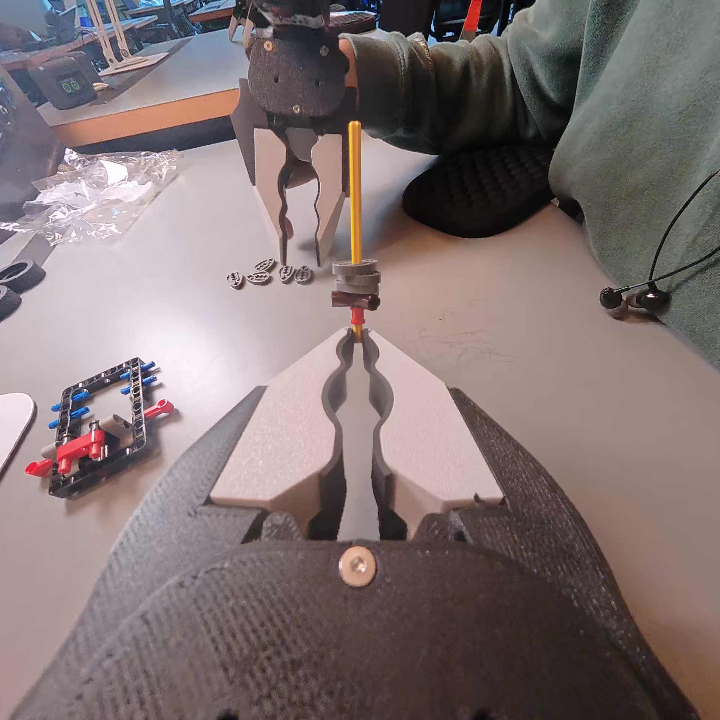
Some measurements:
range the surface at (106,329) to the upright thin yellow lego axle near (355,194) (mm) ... 276
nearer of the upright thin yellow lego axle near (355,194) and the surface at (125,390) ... upright thin yellow lego axle near (355,194)
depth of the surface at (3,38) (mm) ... 2310
